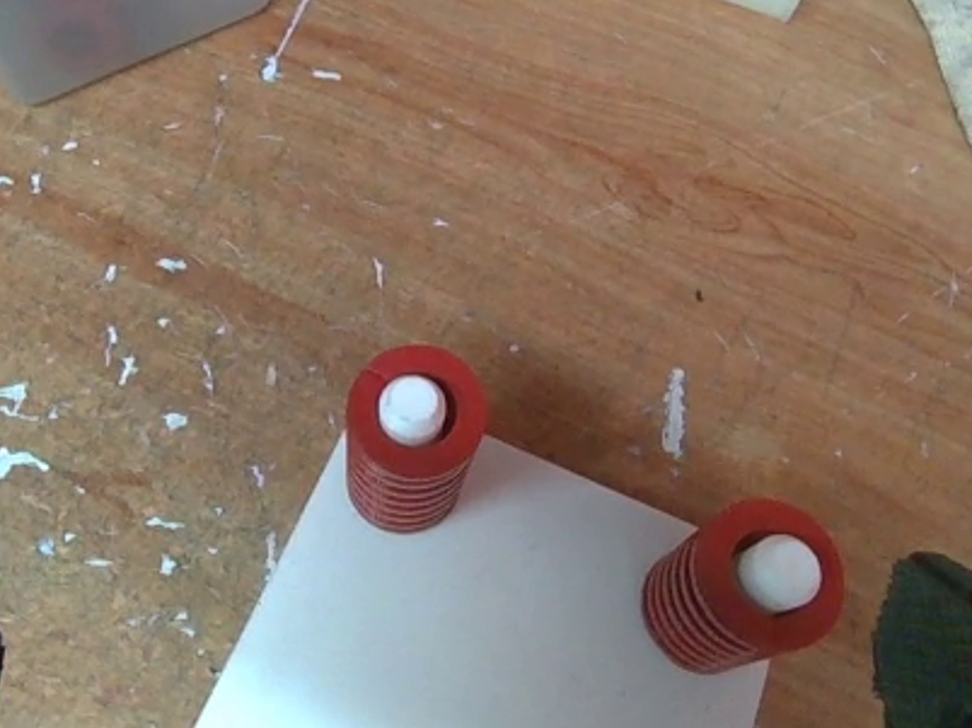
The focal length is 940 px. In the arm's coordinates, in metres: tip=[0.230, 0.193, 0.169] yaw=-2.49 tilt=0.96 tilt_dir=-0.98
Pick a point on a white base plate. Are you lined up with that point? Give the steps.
White base plate: at (453, 692)
Where the gripper would land if it went straight down: (399, 702)
Error right in the picture ≈ 0.012 m
Error up in the picture ≈ 0.003 m
Picture right, in the arm's axes = (cos(yaw), sin(yaw)) = (cos(-2.49), sin(-2.49)) = (-0.795, -0.606)
Picture up, in the arm's axes = (-sin(yaw), cos(yaw)) = (0.606, -0.795)
Move = error right * picture right + error up * picture up = 0.012 * (-0.795, -0.606) + 0.003 * (0.606, -0.795) = (-0.008, -0.010) m
Target = tip + move = (0.230, 0.193) + (-0.008, -0.010) = (0.222, 0.183) m
Distance to move = sqrt((-0.008)^2 + (-0.010)^2) = 0.013 m
Lined up (within 0.02 m)? 0.013 < 0.02, so yes
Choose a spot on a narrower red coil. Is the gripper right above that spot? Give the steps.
Narrower red coil: at (405, 489)
Where the gripper would land if it went straight down: (399, 702)
Error right in the picture ≈ 0.000 m
Error up in the picture ≈ 0.039 m
Picture right, in the arm's axes = (cos(yaw), sin(yaw)) = (cos(-2.49), sin(-2.49)) = (-0.795, -0.606)
Picture up, in the arm's axes = (-sin(yaw), cos(yaw)) = (0.606, -0.795)
Move = error right * picture right + error up * picture up = 0.000 * (-0.795, -0.606) + 0.039 * (0.606, -0.795) = (0.024, -0.031) m
Target = tip + move = (0.230, 0.193) + (0.024, -0.031) = (0.254, 0.162) m
Distance to move = sqrt(0.024^2 + (-0.031)^2) = 0.039 m
Lined up (within 0.02 m)? 0.039 >= 0.02, so no
